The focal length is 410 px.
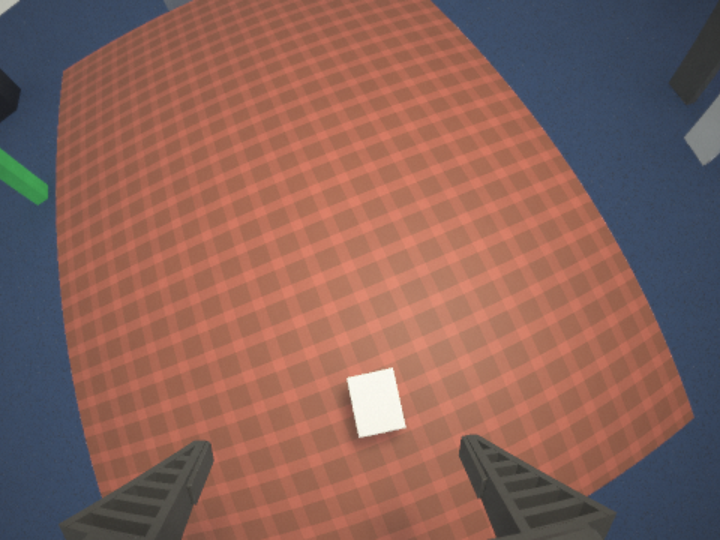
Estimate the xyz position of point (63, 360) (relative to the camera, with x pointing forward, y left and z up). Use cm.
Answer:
(129.0, 114.5, -35.8)

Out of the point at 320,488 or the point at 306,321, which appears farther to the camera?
the point at 306,321

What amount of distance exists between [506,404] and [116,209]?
0.450m

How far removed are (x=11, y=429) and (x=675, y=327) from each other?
263.1 cm

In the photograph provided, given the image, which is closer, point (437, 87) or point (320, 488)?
point (320, 488)

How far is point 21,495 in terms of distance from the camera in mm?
1109

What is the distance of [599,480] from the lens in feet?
0.951

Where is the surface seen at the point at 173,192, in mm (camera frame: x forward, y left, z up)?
(411, 201, 84)

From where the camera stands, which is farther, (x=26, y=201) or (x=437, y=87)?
(x=26, y=201)

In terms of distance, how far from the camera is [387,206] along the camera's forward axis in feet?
1.266

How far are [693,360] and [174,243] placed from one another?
1.618 meters

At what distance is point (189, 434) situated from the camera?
32.8cm

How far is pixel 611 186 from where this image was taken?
1.362 m

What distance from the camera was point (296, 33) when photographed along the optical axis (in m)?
0.479

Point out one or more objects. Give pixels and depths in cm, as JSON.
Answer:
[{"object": "block", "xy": [375, 402], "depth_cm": 28.6}]

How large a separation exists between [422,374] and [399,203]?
6.24 inches

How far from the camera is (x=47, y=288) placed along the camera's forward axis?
1.397 meters

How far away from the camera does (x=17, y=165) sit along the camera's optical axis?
1347 mm
